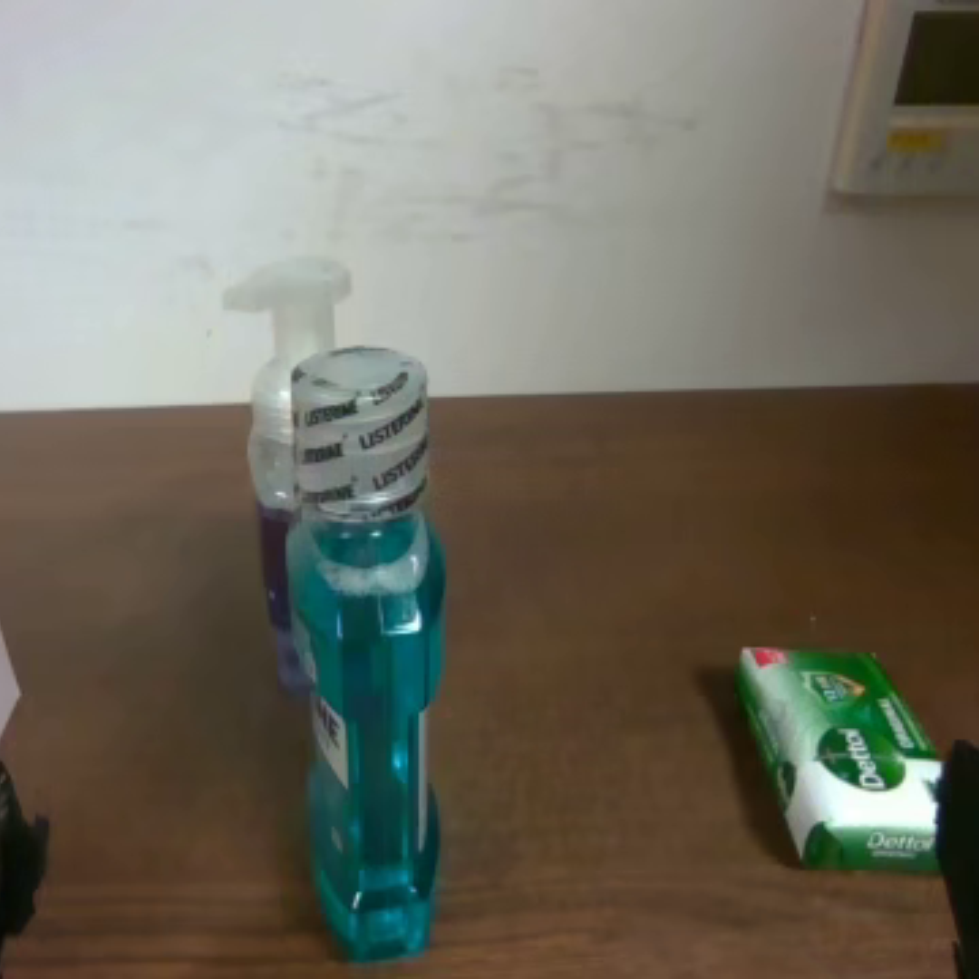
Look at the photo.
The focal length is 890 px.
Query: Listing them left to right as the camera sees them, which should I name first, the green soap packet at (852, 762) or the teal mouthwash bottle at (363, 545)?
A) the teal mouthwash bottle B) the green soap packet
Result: A)
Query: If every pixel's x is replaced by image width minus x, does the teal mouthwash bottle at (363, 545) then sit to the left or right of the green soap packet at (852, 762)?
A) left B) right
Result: B)
